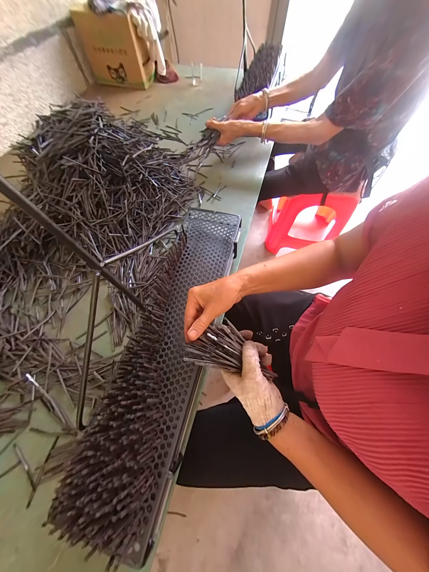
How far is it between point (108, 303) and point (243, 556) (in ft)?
3.36

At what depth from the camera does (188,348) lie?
1.025 feet

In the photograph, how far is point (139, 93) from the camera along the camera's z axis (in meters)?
1.00

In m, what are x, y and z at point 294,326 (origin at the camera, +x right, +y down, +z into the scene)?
(0.181, 0.091, 0.447)

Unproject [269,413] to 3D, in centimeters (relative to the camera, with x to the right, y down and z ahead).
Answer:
(7.9, 18.4, 28.8)

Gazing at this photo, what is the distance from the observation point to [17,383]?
406 mm

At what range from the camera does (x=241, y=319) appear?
548 millimetres

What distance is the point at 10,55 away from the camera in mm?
752

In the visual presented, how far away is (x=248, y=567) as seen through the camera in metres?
0.71

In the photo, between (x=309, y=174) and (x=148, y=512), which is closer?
(x=148, y=512)

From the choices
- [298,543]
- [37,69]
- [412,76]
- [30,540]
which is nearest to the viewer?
[30,540]

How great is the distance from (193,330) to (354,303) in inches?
8.88

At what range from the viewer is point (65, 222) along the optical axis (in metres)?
0.52

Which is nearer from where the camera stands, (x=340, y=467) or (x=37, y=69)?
(x=340, y=467)

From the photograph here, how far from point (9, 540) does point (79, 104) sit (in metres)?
0.99

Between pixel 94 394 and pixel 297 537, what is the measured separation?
94.3 centimetres

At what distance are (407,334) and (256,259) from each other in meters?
1.07

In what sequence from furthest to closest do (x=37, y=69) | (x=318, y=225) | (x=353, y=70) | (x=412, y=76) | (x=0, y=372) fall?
(x=318, y=225) → (x=37, y=69) → (x=353, y=70) → (x=412, y=76) → (x=0, y=372)

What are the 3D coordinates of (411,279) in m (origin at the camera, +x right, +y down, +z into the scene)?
(0.206, -0.007, 0.207)

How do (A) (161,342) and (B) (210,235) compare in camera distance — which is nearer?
(A) (161,342)

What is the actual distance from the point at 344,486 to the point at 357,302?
22.7cm

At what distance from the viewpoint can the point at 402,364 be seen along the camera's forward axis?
201 mm

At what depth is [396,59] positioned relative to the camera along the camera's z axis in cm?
43.6
